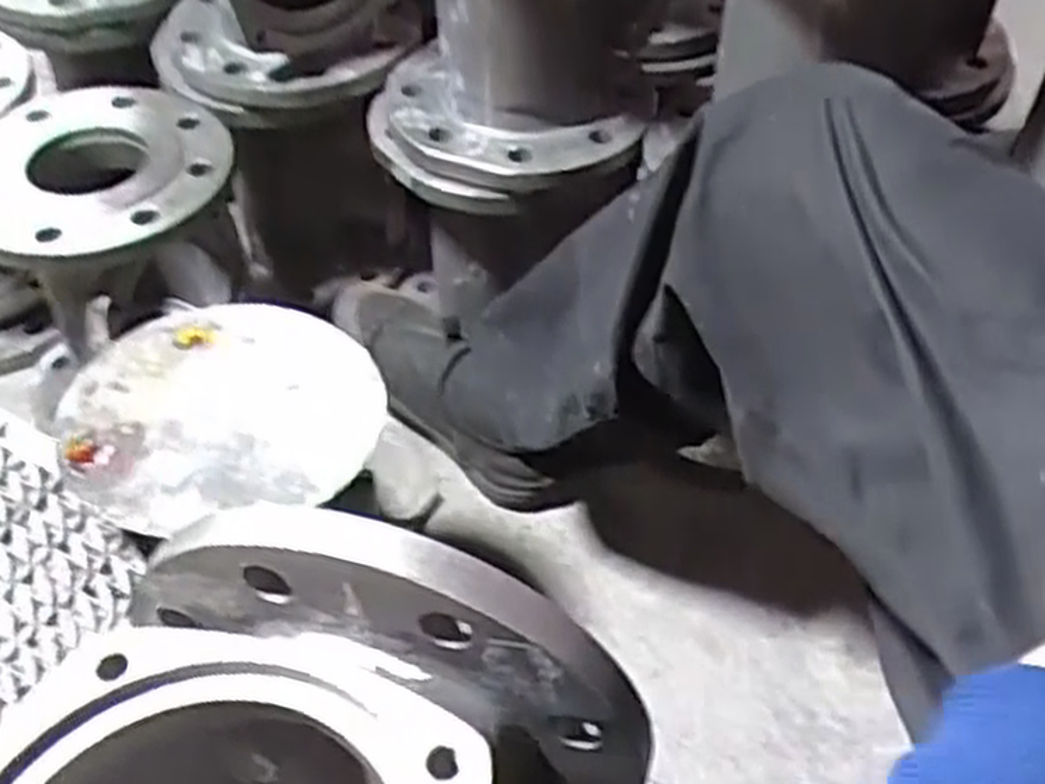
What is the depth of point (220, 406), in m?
0.58
